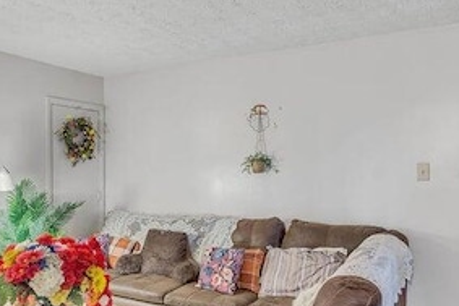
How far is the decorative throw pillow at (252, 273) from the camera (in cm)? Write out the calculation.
Edge pixels: (256, 247), (247, 291)
Real size ≈ 35.0 cm
Size in the image = √((256 - 247)² + (291 - 247)²) = 45 px
Focal length ≈ 440 px
Distance from the camera = focal length · real size / size in the image = 440 · 35.0 / 45 = 342.2 cm
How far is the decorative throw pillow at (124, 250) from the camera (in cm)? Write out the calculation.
Edge pixels: (108, 250), (140, 250)
Real size ≈ 30.2 cm
Size in the image = 140 - 108 = 32 px
Distance from the camera = focal length · real size / size in the image = 440 · 30.2 / 32 = 415.2 cm
